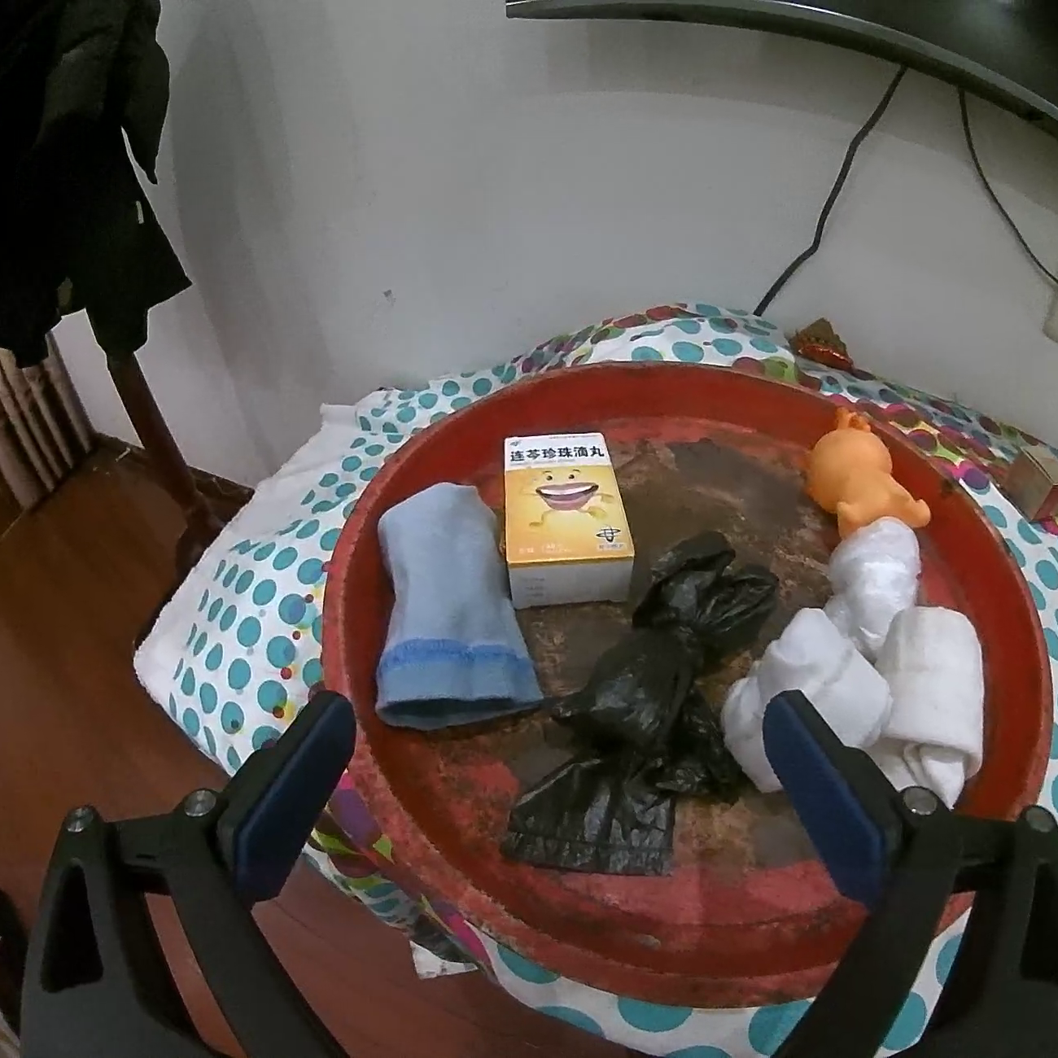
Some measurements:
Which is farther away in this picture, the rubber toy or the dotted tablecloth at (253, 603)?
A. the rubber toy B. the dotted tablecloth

B

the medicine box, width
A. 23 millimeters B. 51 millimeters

B

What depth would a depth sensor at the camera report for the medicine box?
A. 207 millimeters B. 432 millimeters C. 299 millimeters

A

